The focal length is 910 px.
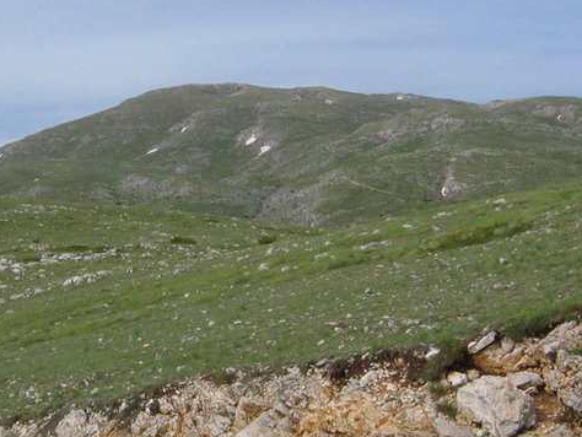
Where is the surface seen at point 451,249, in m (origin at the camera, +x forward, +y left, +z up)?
(34.64, -5.84, -1.15)

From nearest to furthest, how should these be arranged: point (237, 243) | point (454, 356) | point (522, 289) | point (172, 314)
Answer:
point (454, 356)
point (522, 289)
point (172, 314)
point (237, 243)

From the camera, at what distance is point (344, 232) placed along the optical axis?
160 feet

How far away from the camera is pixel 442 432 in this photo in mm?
18451

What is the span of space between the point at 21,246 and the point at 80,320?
111ft

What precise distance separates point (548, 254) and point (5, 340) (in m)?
21.9

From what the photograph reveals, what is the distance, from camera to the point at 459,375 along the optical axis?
19.8 m

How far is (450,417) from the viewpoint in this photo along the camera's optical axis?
18.9 metres

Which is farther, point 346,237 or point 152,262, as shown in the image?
point 152,262

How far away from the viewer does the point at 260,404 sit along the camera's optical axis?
69.2 feet

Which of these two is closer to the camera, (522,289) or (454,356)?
(454,356)

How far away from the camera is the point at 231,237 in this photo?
78362 millimetres

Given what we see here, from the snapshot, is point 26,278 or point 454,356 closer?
point 454,356

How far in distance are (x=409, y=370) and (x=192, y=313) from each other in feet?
46.4

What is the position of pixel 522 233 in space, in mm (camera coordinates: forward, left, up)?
(33815, -8193, -534)

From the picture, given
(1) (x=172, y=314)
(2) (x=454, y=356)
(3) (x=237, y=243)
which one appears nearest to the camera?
(2) (x=454, y=356)

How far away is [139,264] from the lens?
5815 cm

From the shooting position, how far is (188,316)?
32.8 m

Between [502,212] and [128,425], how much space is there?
22.9 m

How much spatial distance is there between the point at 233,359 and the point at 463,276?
25.8 feet

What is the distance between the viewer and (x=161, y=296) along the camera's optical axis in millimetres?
39859

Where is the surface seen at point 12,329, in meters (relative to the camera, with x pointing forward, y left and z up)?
(39.31, 12.23, -4.91)

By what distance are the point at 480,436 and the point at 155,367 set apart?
405 inches
